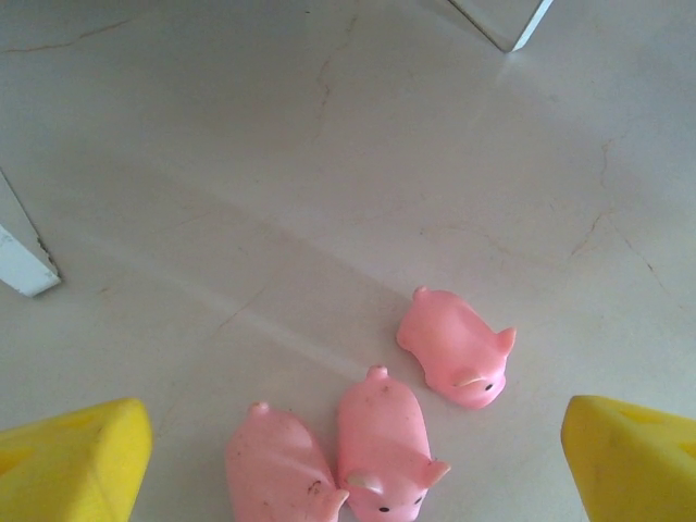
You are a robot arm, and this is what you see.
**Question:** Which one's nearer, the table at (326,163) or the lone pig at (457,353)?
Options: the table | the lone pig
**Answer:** the lone pig

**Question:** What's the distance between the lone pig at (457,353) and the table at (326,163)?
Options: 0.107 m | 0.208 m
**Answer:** 0.107 m

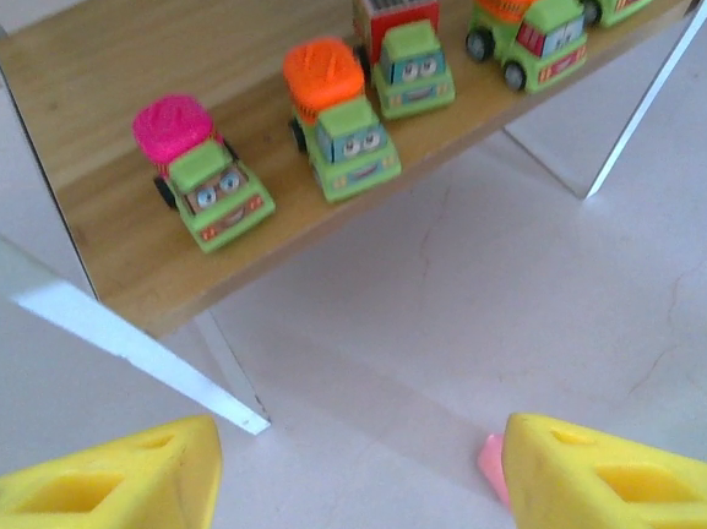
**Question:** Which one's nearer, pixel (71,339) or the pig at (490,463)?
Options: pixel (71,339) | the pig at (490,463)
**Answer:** the pig at (490,463)

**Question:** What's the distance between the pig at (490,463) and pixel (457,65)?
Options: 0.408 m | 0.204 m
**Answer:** 0.204 m

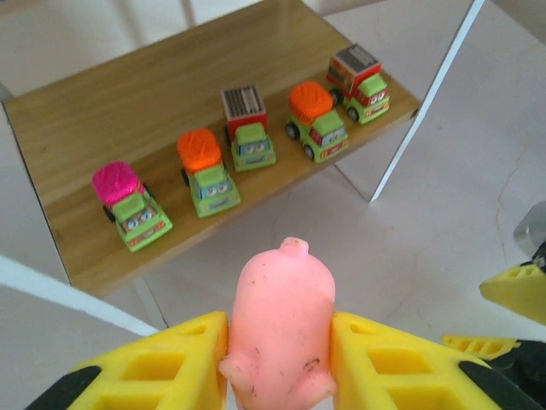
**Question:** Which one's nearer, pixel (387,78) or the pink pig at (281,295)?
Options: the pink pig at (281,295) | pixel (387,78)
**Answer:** the pink pig at (281,295)

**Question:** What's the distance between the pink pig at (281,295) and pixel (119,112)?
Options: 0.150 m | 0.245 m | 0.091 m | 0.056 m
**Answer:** 0.245 m

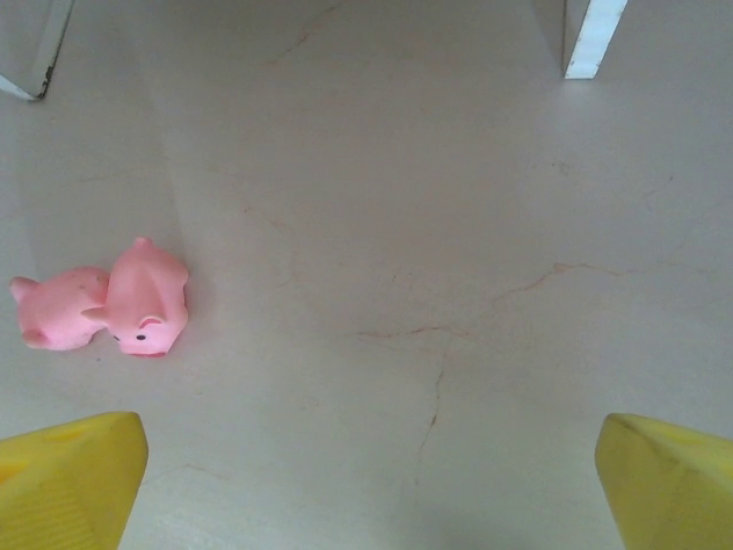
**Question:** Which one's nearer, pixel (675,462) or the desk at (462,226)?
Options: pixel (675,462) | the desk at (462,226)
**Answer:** pixel (675,462)

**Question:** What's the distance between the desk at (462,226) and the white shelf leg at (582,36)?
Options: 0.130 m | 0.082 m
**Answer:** 0.082 m

